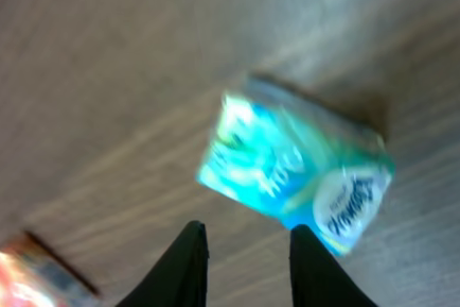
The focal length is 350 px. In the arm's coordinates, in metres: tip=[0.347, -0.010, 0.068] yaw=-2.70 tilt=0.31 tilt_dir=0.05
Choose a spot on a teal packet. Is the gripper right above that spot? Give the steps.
Teal packet: pixel (297, 161)
Spot straight below the gripper: (288, 173)
Gap right in the image ≈ 0.002 m
Gap up in the image ≈ 0.005 m
Image right, in the arm's axes = (cos(yaw), sin(yaw)) = (cos(-2.70), sin(-2.70)) = (-0.904, -0.427)
Image up, in the arm's axes = (-sin(yaw), cos(yaw)) = (0.427, -0.904)
Move = gap right × image right + gap up × image up = 0.002 × (-0.904, -0.427) + 0.005 × (0.427, -0.904) = (0.000, -0.005) m
Target = tip + move = (0.347, -0.010) + (0.000, -0.005) = (0.347, -0.015) m
Length of the move = √(0.000² + (-0.005)²) = 0.005 m
Lined up (within 0.02 m)? 0.005 < 0.02, so yes
